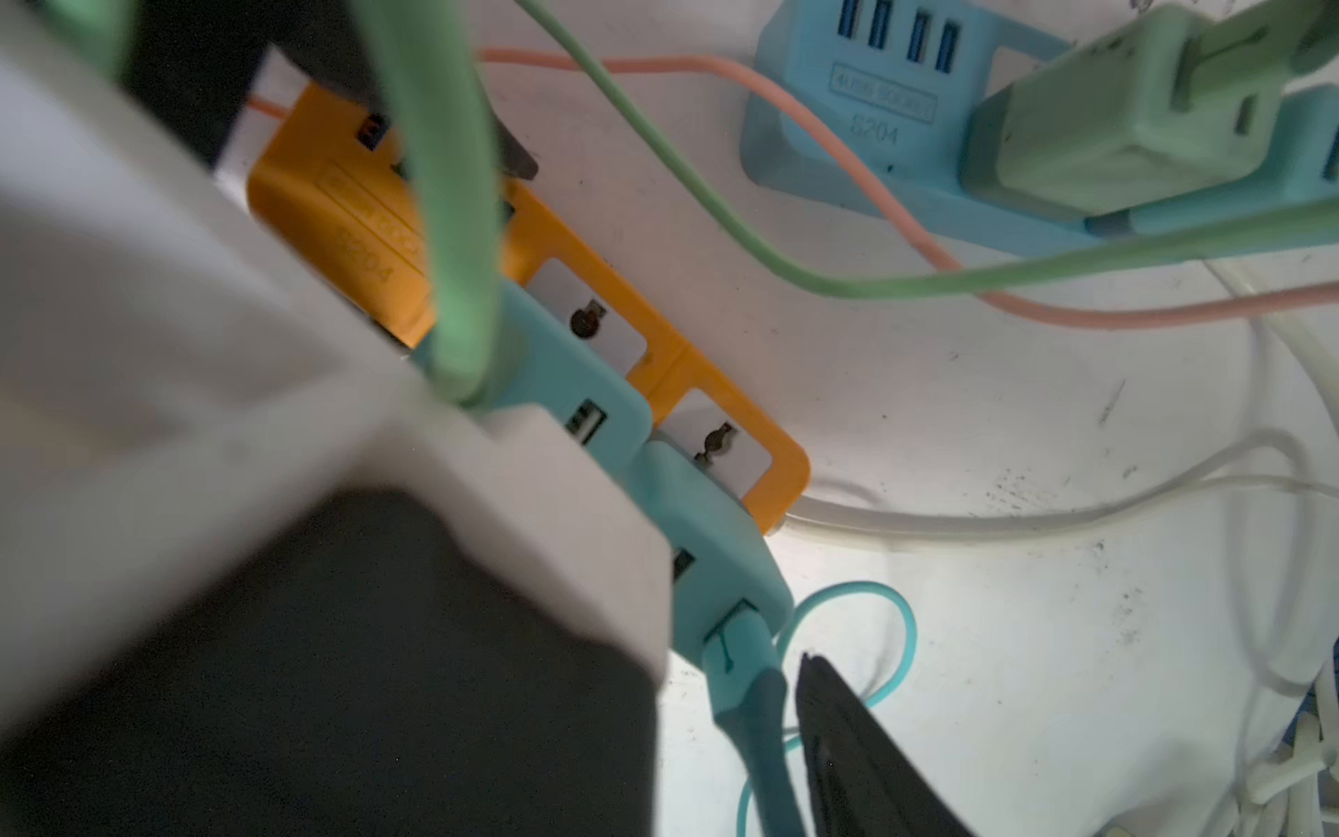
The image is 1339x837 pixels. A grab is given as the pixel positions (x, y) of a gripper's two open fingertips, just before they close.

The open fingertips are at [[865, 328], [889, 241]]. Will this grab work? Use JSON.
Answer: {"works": true}

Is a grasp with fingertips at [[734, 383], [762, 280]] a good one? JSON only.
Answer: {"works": false, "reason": "misses"}

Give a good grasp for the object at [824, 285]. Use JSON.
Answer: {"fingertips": [[855, 331], [888, 231]]}

